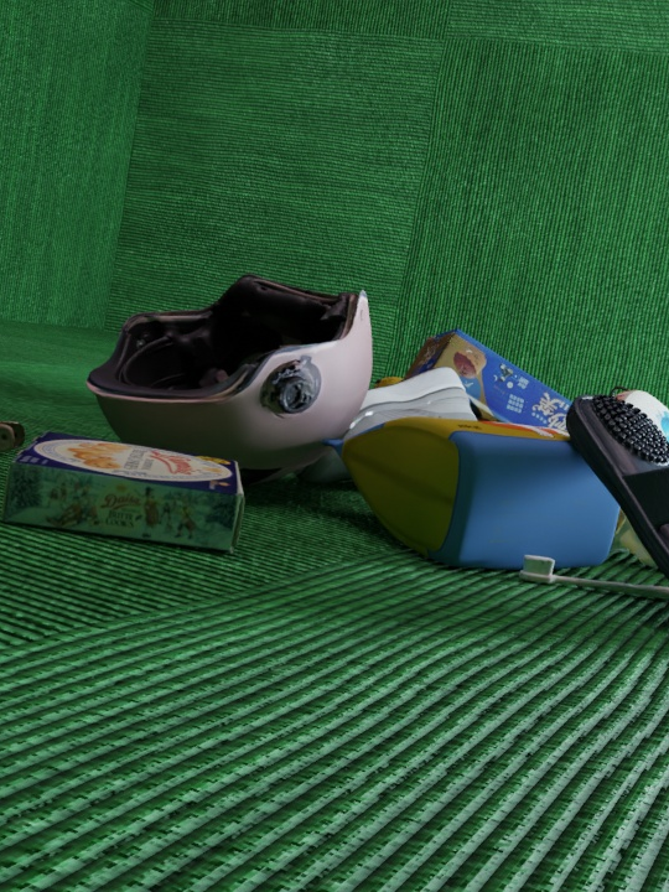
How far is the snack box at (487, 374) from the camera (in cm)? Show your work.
Edges: (419, 350), (564, 421)
Physical size ≈ 19.9 cm
Apparent size = √((564 - 419)² + (421 - 350)²) = 161 px
Focal length ≈ 1140 px
Distance from the camera = focal length · physical size / apparent size = 1140 · 19.9 / 161 = 140.9 cm
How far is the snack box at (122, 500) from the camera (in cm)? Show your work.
Edges: (8, 472), (243, 506)
Physical size ≈ 16.1 cm
Apparent size = √((243 - 8)² + (506 - 472)²) = 237 px
Distance from the camera = focal length · physical size / apparent size = 1140 · 16.1 / 237 = 77.4 cm
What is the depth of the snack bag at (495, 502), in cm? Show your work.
Edges: (358, 489), (619, 506)
Physical size ≈ 20.8 cm
Apparent size = √((619 - 358)² + (506 - 489)²) = 262 px
Distance from the camera = focal length · physical size / apparent size = 1140 · 20.8 / 262 = 90.5 cm
